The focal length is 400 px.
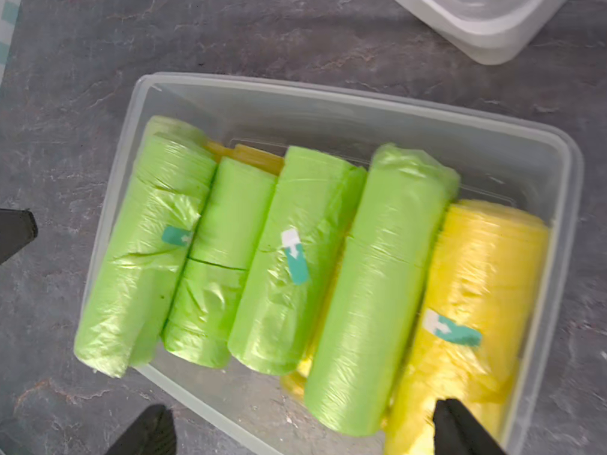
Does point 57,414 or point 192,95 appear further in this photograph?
point 57,414

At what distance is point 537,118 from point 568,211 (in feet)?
0.378

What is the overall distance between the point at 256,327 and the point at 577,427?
0.198 meters

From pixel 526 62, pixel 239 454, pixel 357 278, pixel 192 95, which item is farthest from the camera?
pixel 239 454

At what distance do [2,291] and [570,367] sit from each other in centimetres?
63.1

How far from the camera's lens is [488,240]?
0.626ft

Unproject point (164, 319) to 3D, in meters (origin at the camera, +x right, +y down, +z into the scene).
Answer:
(-0.092, 0.056, 0.269)

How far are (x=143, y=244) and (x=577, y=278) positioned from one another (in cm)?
26.7

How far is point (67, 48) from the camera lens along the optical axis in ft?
1.680

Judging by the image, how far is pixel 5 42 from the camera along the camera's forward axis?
614 mm

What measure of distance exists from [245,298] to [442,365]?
117 mm

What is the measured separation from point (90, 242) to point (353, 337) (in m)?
0.369

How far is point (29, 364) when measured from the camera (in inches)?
19.52

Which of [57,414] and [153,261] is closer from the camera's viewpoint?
[153,261]

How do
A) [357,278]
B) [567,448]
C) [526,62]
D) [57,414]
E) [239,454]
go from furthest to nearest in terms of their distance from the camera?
[57,414], [239,454], [526,62], [567,448], [357,278]

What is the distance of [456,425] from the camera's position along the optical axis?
79 millimetres

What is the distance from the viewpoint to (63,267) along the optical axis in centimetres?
48.0

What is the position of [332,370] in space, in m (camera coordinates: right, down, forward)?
(0.016, 0.071, 0.220)

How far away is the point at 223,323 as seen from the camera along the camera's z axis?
0.263 metres

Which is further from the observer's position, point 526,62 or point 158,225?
point 526,62

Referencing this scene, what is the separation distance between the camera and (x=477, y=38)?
0.739 ft

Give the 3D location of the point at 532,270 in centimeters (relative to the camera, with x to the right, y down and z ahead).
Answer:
(10.4, 1.8, 18.5)

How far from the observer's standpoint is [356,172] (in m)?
0.242
